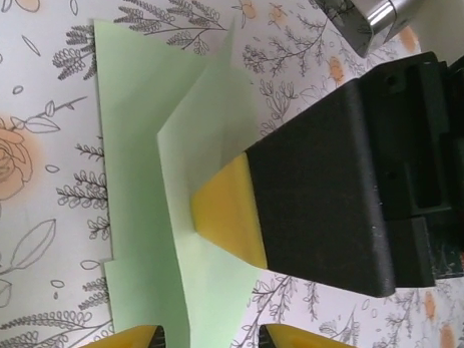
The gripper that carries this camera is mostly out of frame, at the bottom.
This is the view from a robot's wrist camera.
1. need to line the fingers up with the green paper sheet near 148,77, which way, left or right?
left
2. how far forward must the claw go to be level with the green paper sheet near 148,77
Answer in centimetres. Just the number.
11.2
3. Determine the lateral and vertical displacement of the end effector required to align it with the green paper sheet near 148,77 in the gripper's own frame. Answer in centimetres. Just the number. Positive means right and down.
-2.8, -4.4
